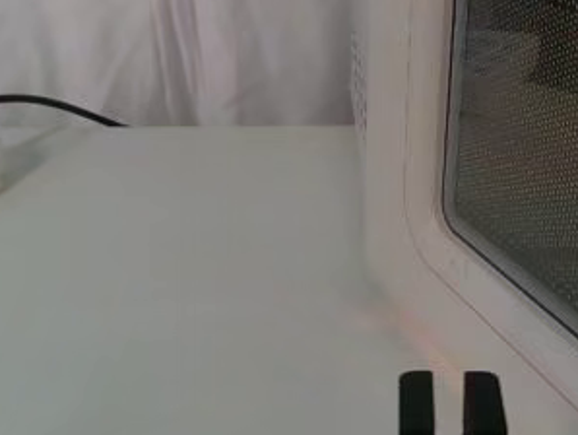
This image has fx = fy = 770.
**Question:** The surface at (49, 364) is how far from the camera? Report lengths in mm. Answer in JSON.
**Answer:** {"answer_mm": 386}

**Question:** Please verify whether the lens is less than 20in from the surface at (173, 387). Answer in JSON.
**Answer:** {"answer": true}

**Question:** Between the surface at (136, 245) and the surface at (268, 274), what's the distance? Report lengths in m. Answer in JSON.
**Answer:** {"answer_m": 0.088}

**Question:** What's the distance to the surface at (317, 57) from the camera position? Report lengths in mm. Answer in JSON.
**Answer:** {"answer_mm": 684}

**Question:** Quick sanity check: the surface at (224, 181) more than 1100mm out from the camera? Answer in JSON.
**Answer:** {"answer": false}

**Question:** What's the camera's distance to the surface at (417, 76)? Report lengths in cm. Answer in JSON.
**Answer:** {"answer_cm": 32.1}

